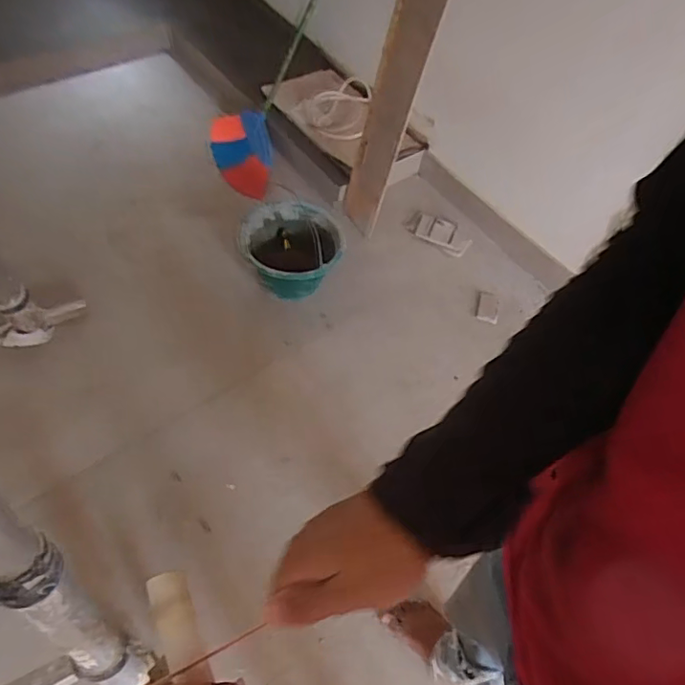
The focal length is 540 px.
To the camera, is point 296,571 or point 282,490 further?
point 282,490

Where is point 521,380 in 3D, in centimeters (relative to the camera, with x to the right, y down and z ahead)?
(11.5, 2.4, 34.3)

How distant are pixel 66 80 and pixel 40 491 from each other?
1775 millimetres

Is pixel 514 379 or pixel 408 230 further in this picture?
pixel 408 230

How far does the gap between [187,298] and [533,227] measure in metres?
1.00

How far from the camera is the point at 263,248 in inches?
57.94

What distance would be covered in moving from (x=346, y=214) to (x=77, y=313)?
0.81 m

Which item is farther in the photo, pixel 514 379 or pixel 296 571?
pixel 514 379

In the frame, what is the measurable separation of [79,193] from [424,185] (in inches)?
44.86

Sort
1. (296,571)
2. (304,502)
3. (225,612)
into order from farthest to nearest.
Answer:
1. (304,502)
2. (225,612)
3. (296,571)

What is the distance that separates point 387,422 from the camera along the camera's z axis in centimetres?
142.6

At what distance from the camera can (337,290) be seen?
1588 millimetres

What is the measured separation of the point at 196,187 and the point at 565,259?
119.0 centimetres

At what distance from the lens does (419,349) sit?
154.5 centimetres

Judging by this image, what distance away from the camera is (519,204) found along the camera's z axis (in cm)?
150.2

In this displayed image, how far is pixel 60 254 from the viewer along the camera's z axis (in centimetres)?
165.9

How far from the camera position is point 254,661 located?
3.401 ft

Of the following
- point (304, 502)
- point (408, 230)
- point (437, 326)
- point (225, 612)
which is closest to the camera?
point (225, 612)

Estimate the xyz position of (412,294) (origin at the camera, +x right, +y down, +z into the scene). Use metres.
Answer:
(0.214, -0.145, 1.645)

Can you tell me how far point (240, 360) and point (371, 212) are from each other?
0.63 meters

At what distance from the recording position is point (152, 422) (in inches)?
51.65

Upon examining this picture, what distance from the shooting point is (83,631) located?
28.95 inches

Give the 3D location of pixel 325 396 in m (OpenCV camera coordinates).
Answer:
(-0.045, 0.146, 1.443)
